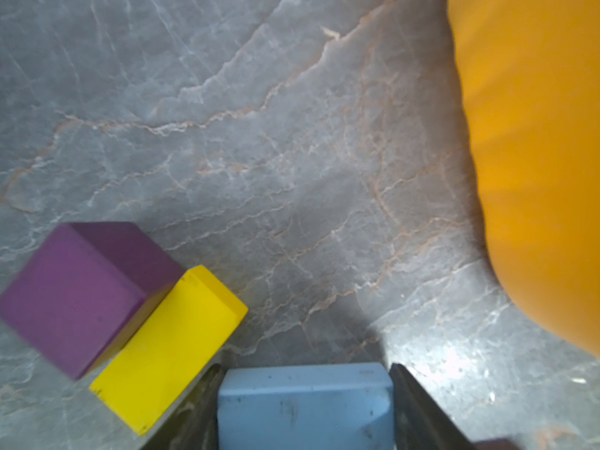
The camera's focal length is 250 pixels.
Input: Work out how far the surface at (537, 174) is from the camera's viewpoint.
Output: 6.4 centimeters
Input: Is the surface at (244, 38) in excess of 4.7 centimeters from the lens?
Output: yes
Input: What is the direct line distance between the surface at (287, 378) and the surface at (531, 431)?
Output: 10.3 centimeters
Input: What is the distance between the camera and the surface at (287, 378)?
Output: 8.5 centimeters
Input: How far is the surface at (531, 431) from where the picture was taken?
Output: 9.9 centimeters
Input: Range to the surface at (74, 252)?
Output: 7.1 centimeters
